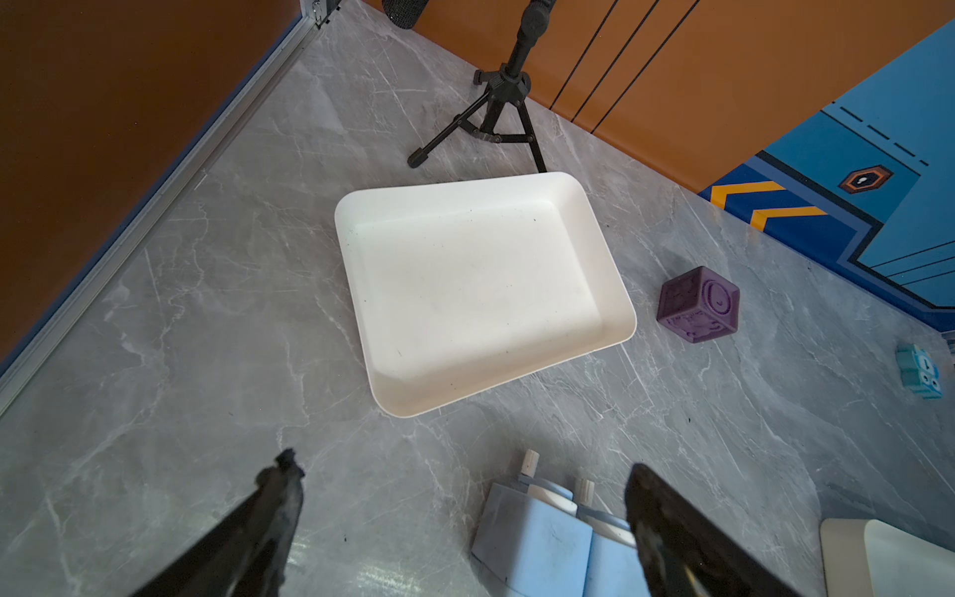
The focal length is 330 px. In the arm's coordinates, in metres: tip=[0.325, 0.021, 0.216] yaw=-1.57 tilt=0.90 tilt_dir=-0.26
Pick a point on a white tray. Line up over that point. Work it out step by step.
White tray: at (489, 293)
Going straight down, the gripper lands at: (392, 454)
Gap right in the picture ≈ 0.087 m
Gap up in the picture ≈ 0.143 m
Picture right, in the arm's axes = (cos(yaw), sin(yaw)) = (cos(-1.57), sin(-1.57)) = (0.001, -1.000)
Picture up, in the arm's axes = (-sin(yaw), cos(yaw)) = (1.000, 0.001)
Move = gap right · picture right + gap up · picture up = 0.087 · (0.001, -1.000) + 0.143 · (1.000, 0.001) = (0.143, -0.087) m
New position = tip + move = (0.325, 0.021) + (0.143, -0.087) = (0.468, -0.066) m
Distance to move = √(0.143² + (-0.087)²) = 0.167 m
Already lined up (within 0.02 m)? 0.167 ≥ 0.02, so no
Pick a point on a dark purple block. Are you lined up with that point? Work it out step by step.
Dark purple block: at (698, 312)
Going straight down, the gripper lands at: (392, 454)
Gap right in the picture ≈ 0.314 m
Gap up in the picture ≈ 0.131 m
Picture right, in the arm's axes = (cos(yaw), sin(yaw)) = (cos(-1.57), sin(-1.57)) = (0.001, -1.000)
Picture up, in the arm's axes = (-sin(yaw), cos(yaw)) = (1.000, 0.001)
Move = gap right · picture right + gap up · picture up = 0.314 · (0.001, -1.000) + 0.131 · (1.000, 0.001) = (0.131, -0.314) m
New position = tip + move = (0.325, 0.021) + (0.131, -0.314) = (0.456, -0.293) m
Distance to move = √(0.131² + (-0.314)²) = 0.340 m
Lined up (within 0.02 m)? 0.340 ≥ 0.02, so no
